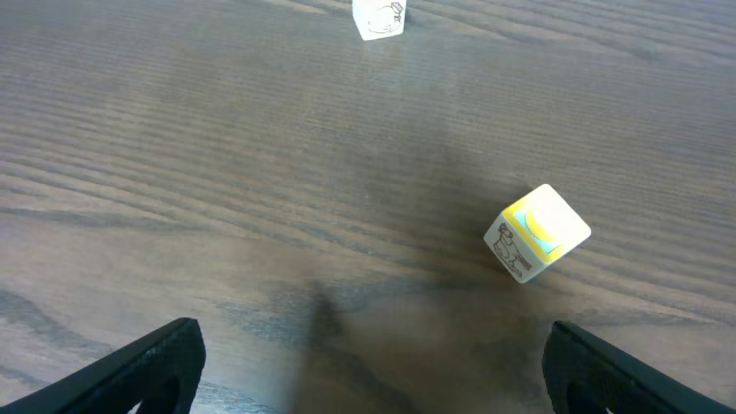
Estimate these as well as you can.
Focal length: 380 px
[request] How much more must the gripper move forward for its fingers to be level with the white block near 537,230? Measure in m. Leave out the unit.
[reply] 0.071
[request] gripper has to go left to reach the white block near 537,230?
[reply] Nope.
